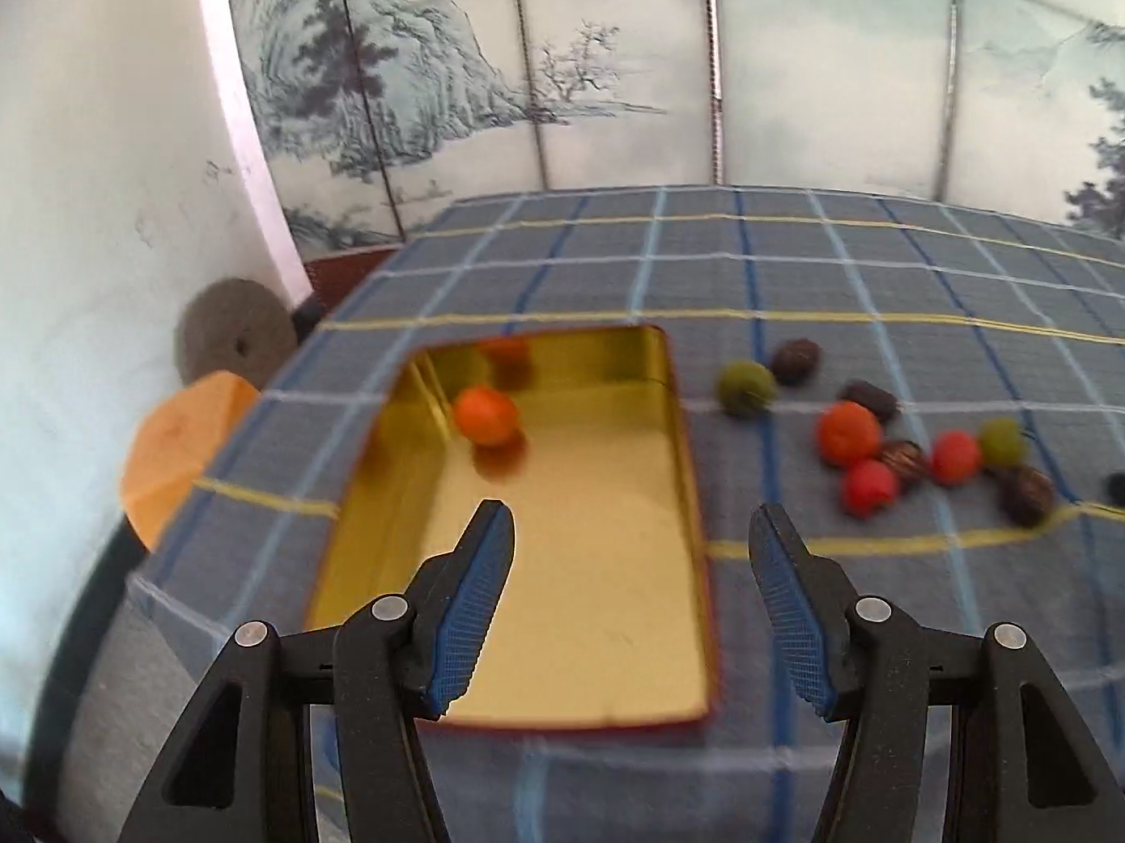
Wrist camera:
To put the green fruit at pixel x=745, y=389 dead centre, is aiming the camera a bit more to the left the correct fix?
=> No.
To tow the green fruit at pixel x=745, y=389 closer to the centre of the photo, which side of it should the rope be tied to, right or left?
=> Left.
